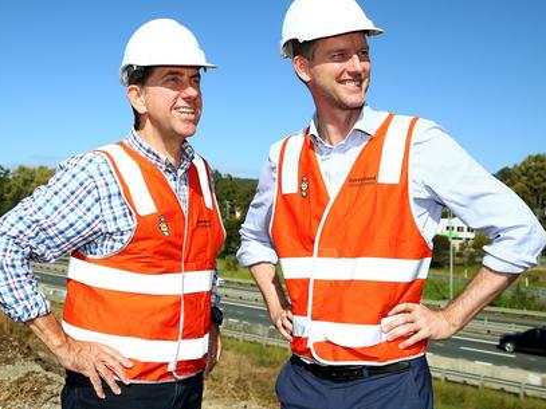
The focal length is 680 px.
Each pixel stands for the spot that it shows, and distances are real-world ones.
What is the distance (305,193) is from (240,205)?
3022 inches

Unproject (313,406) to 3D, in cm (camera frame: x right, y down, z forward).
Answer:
(17, 87, 297)

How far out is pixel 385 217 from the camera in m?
2.86

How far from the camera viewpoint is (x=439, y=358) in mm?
24215

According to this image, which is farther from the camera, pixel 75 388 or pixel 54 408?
pixel 54 408

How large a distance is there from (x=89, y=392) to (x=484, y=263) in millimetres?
1764

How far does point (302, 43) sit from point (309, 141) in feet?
1.49

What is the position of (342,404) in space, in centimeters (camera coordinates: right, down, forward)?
(29, 83, 288)

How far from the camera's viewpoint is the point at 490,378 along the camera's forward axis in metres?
22.4

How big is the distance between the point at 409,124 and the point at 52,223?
5.21 ft

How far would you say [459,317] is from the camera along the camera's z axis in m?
2.89

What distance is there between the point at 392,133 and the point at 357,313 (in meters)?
0.77

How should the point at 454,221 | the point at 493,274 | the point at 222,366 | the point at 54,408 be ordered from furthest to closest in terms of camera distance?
1. the point at 454,221
2. the point at 222,366
3. the point at 54,408
4. the point at 493,274

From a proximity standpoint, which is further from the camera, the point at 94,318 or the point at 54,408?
the point at 54,408

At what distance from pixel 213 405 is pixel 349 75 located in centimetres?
579

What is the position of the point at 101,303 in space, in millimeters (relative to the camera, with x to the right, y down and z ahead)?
(-756, 438, 2965)

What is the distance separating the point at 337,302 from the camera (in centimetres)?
294

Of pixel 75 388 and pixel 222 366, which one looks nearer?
pixel 75 388

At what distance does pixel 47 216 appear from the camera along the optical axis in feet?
9.49

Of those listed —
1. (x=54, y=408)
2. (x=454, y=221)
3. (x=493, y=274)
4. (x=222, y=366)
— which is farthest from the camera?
(x=454, y=221)

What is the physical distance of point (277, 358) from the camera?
77.5 feet

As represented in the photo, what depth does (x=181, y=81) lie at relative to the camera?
319 centimetres

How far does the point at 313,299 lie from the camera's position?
3019 millimetres
